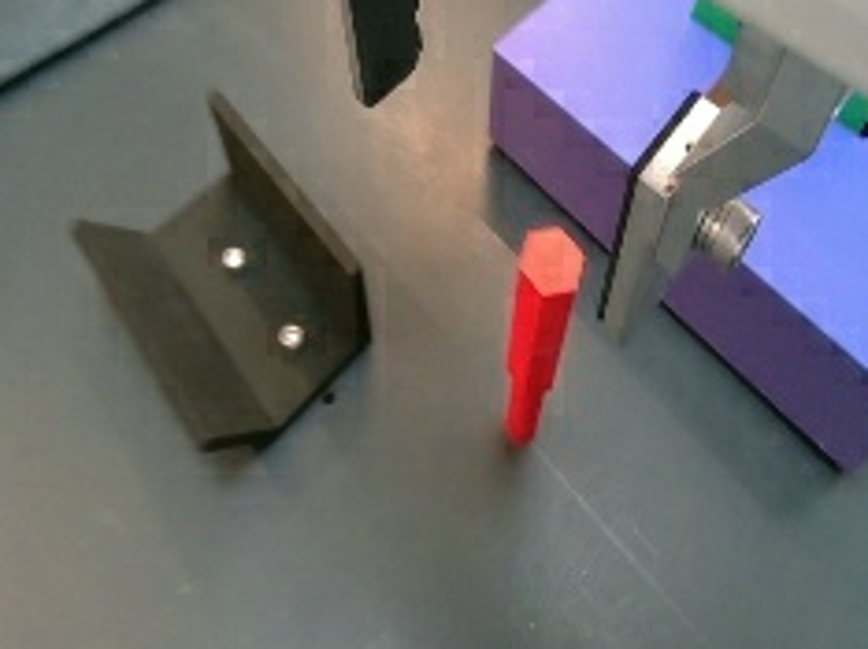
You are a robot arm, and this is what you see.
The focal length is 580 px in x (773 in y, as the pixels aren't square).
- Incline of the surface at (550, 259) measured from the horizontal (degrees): 1
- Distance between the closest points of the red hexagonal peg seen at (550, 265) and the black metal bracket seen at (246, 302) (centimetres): 7.0
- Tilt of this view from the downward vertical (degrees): 31
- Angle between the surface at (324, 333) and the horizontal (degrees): 3
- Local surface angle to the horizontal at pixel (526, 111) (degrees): 90
